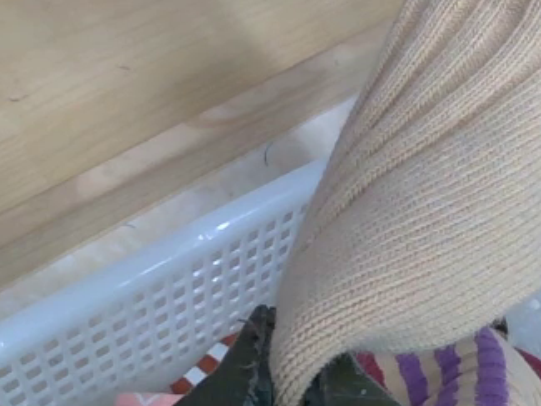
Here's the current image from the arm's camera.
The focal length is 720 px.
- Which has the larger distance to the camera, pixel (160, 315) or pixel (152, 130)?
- Pixel (152, 130) is the more distant one.
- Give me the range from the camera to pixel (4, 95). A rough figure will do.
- Roughly 45 cm from the viewpoint.
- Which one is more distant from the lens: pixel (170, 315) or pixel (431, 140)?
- The more distant is pixel (170, 315).
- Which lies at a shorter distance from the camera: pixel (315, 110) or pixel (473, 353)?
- I'd say pixel (473, 353).
